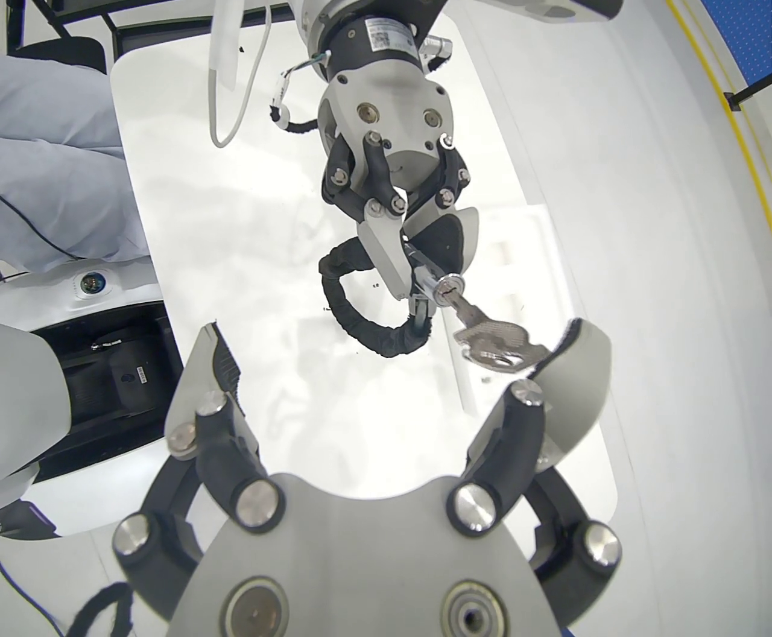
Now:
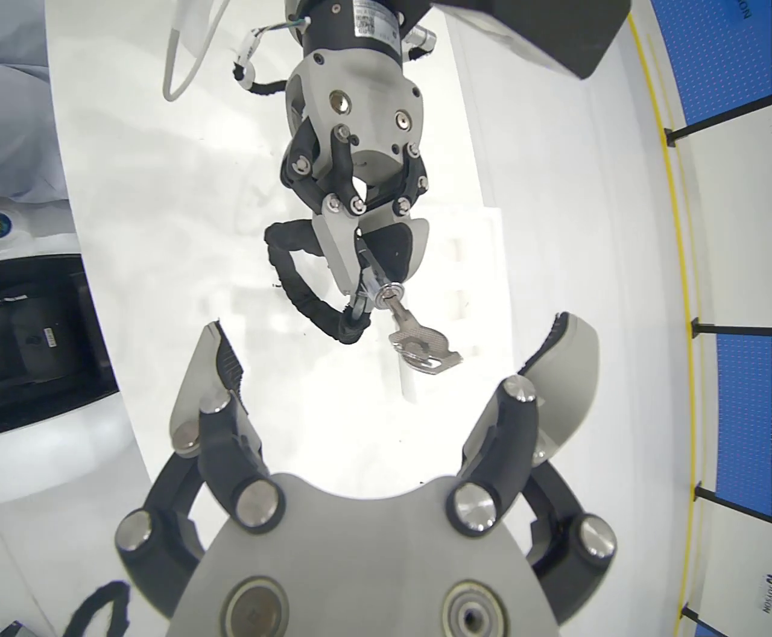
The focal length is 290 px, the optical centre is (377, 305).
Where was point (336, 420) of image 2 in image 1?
[396, 438]
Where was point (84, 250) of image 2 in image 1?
[165, 297]
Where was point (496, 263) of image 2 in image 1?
[548, 262]
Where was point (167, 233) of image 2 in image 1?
[231, 273]
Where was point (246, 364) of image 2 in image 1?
[306, 386]
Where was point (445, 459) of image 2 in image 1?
hidden
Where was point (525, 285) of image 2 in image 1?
[591, 284]
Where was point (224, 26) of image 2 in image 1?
[261, 87]
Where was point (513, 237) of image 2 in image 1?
[570, 234]
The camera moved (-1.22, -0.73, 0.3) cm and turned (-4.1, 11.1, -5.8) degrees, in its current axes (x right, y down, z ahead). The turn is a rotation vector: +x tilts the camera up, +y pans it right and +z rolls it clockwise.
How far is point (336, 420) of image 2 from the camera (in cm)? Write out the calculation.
Match in image 1: (396, 438)
Lens distortion: small
Without the rotation = (396, 438) rotated by (4.1, -11.1, 5.8) degrees = (328, 413)
Shift in x = 328 - 336 = -8 px, too small to triangulate
Depth ≈ 43.3 cm
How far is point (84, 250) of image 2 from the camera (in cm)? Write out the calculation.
Match in image 1: (165, 297)
Lens distortion: too large to triangulate
Depth ≈ 31.6 cm
